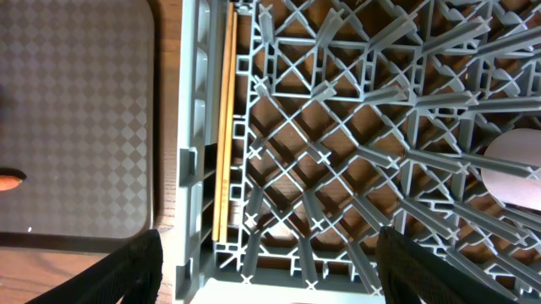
the surface at (177, 14) distance to camera = 0.290 metres
the pinkish cup seen at (514, 145) range from camera = 0.248 metres
the surface at (353, 16) or the surface at (46, 225) farther away = The surface at (46, 225)
closer: the surface at (408, 165) or the surface at (210, 86) = The surface at (210, 86)
the pinkish cup seen at (514, 145) to the surface at (353, 16) straight line = 0.190 metres
